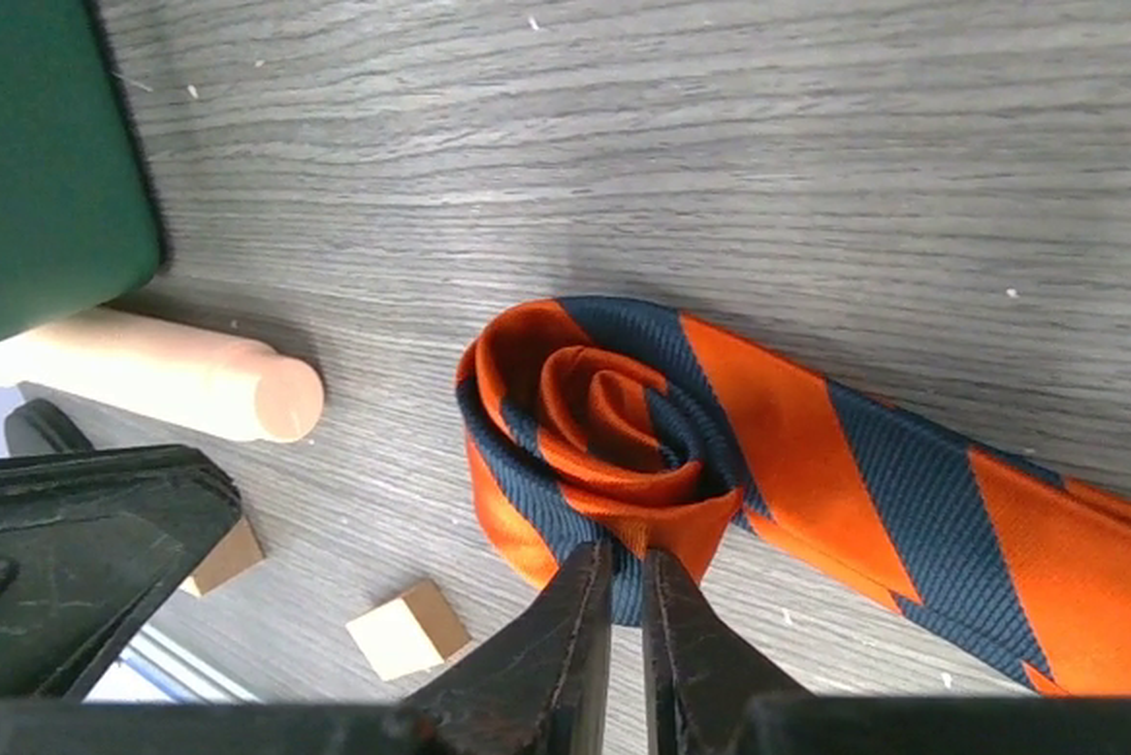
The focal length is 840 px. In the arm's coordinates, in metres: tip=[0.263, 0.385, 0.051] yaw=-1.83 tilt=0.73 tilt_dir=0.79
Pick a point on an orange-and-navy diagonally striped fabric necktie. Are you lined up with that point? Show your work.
Orange-and-navy diagonally striped fabric necktie: pixel (654, 435)
Spot straight below the gripper: (733, 478)
Gap right in the image ≈ -0.007 m
Gap up in the image ≈ 0.015 m
Image right, in the arm's axes = (cos(yaw), sin(yaw)) = (cos(-1.83), sin(-1.83)) = (-0.256, -0.967)
Image up, in the arm's axes = (-sin(yaw), cos(yaw)) = (0.967, -0.256)
Move = gap right × image right + gap up × image up = -0.007 × (-0.256, -0.967) + 0.015 × (0.967, -0.256) = (0.016, 0.003) m
Target = tip + move = (0.263, 0.385) + (0.016, 0.003) = (0.279, 0.388) m
Length of the move = √(0.016² + 0.003²) = 0.016 m
Lined up (within 0.02 m)? 0.016 < 0.02, so yes
